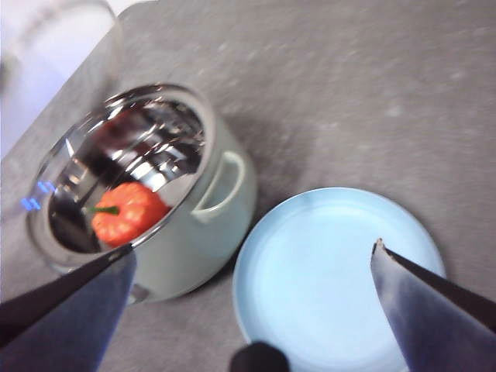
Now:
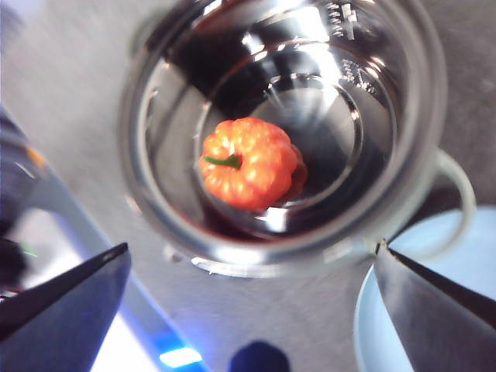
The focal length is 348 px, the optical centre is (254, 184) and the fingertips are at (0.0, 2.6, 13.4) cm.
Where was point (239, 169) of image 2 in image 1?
[119, 214]
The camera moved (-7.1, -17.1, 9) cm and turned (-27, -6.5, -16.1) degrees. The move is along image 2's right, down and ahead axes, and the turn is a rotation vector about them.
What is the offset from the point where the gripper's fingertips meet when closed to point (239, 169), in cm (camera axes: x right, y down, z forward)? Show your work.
In image 1: (119, 214)
Lens distortion: small
Without the rotation = (119, 214) rotated by (27, 6.5, 16.1) degrees = (173, 10)
Parallax in y = 10 - 169 = -159 px
Pixels from centre = 10 - 184 = -174 px
Depth = (focal length · move down - pixels from centre · move ahead) / parallax = (348 · (-17.1) - (-174) · 9) / (-159) = (-5950.8 - (-1566)) / (-159) = -4384.8 / (-159) = 27.6 cm
Right of the camera = (x - centre x) · depth / focal length = (239 - 254) · 27.6 / 348 = -1.2 cm
Down from the camera = (y - centre y) · depth / focal length = (169 - 184) · 27.6 / 348 = -1.2 cm
Offset = (right, down, depth) - fingertips = (-1.2, -1.2, 27.6) - (0.0, 2.6, 13.4) = (-1.2, -3.8, 14.2) cm
If I closed now, would that point be between the fingertips? no
